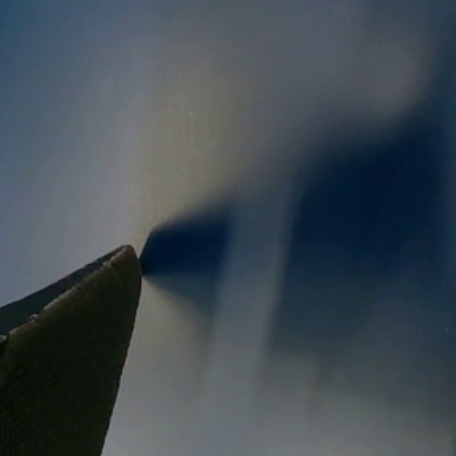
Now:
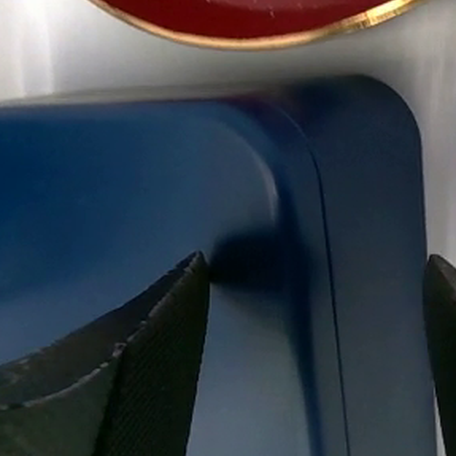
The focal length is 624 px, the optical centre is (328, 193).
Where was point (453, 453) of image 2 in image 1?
on the gripper
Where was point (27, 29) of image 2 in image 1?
out of view
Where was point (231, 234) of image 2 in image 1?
moved
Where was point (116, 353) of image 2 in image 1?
on the gripper
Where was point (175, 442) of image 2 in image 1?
on the gripper
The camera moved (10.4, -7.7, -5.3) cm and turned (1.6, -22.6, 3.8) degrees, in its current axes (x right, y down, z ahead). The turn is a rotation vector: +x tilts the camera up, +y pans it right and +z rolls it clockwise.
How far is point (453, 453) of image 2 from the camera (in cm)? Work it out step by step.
In image 1: it moves with the camera, so can't triangulate
Depth ≈ 11.7 cm
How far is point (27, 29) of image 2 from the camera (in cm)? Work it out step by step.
In image 1: out of view, so can't triangulate
Depth ≈ 27.6 cm
